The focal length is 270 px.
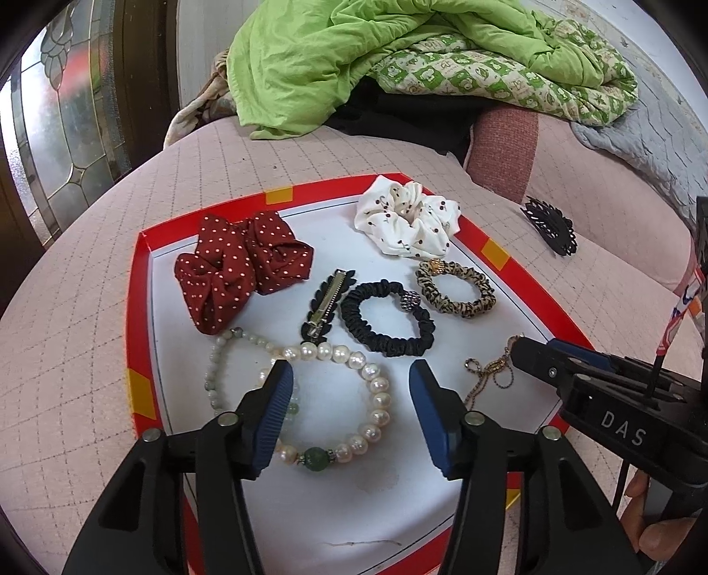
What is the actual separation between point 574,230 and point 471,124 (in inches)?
11.13

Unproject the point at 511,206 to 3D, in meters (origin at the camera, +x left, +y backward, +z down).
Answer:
(-0.250, -0.357, -0.140)

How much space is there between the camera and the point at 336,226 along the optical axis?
0.229 meters

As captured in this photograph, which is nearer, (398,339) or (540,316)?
(398,339)

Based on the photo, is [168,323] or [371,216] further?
[371,216]

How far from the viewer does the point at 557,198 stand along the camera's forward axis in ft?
1.193

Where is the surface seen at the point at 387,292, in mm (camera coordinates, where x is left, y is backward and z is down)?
(-24, -179, -3)

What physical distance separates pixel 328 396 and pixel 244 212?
0.542ft

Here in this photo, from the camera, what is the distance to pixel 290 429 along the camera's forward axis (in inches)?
4.72

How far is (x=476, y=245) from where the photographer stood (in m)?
0.220

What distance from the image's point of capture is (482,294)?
190 mm

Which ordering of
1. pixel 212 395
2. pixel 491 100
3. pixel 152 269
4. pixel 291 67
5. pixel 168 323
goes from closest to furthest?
pixel 212 395
pixel 168 323
pixel 152 269
pixel 291 67
pixel 491 100

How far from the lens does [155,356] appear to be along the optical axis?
13.3 cm

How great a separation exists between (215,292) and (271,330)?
4.0 cm

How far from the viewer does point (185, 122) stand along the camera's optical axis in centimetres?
41.2

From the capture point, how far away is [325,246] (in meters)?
0.210

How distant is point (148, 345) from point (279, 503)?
117mm

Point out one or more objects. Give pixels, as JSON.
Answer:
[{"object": "pearl bracelet", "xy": [376, 398]}]
